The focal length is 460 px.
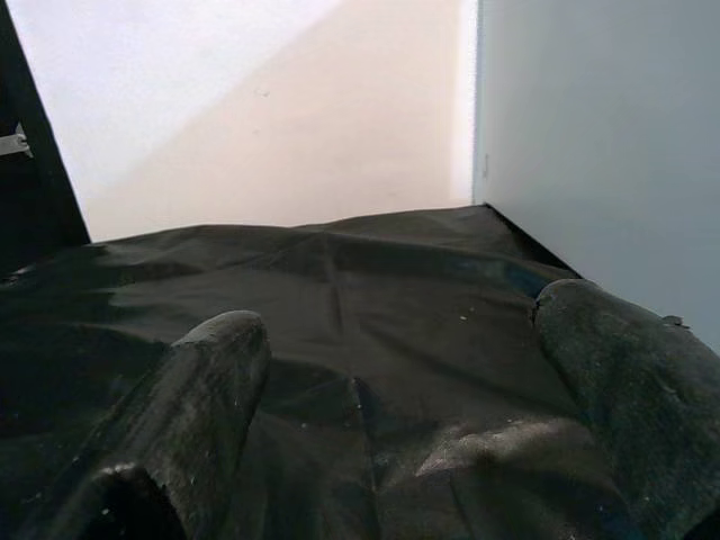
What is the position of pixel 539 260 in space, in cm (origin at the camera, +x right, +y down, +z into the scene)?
(17.2, -0.8, 44.6)

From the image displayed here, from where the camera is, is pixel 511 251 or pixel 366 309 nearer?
pixel 366 309

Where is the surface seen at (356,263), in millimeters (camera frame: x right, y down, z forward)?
(-6, -4, 393)

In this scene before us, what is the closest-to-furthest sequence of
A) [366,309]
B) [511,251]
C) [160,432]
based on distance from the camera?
[160,432] → [366,309] → [511,251]

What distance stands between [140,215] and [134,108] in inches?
5.18

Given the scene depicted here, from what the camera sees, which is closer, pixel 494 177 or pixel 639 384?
pixel 639 384

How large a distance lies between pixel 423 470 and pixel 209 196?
1.580ft

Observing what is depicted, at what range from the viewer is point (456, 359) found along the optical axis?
277 mm

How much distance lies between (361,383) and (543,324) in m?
0.174

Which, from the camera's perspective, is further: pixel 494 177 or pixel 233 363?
pixel 494 177

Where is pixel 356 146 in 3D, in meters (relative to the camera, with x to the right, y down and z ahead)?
(-0.010, -0.159, 0.597)

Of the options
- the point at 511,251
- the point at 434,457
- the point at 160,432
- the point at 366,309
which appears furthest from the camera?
the point at 511,251

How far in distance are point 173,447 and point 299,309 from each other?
0.918 ft

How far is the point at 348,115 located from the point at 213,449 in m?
0.559

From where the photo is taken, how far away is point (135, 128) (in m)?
0.557

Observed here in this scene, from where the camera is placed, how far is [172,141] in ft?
1.851

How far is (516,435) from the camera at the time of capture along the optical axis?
0.219 m

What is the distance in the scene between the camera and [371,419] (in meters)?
0.234

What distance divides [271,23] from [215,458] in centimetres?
57.4

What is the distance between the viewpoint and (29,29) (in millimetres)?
516

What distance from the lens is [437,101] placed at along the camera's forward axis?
23.32 inches

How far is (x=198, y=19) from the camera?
1.719ft

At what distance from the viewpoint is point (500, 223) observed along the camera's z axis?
0.533 m
